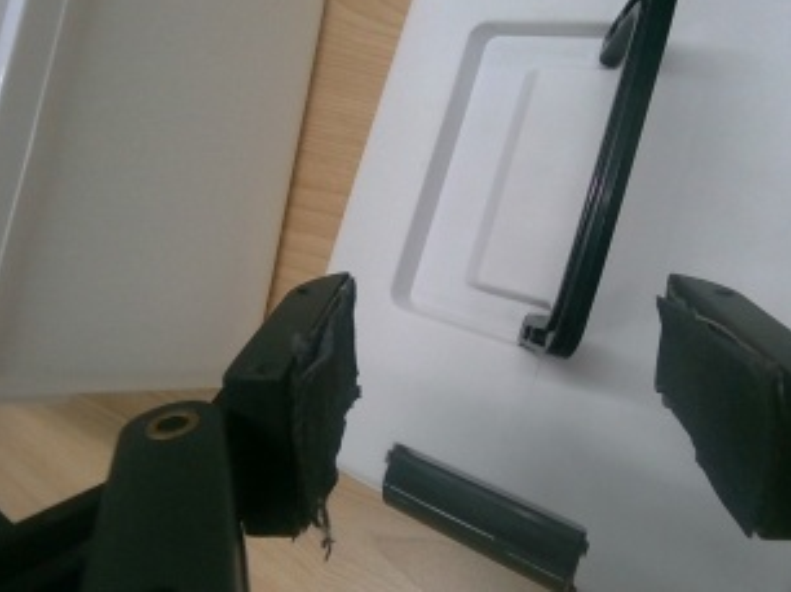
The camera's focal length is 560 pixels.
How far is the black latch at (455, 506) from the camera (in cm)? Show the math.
True size ≈ 6.8 cm
Opposite edges: (385, 474), (577, 562)
Size in the image = √((577 − 385)² + (562 − 474)²) = 211 px
Distance = focal length × true size / size in the image = 560 × 6.8 / 211 = 18.0 cm
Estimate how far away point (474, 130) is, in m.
0.207
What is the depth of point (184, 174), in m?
0.213
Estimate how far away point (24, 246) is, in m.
0.164
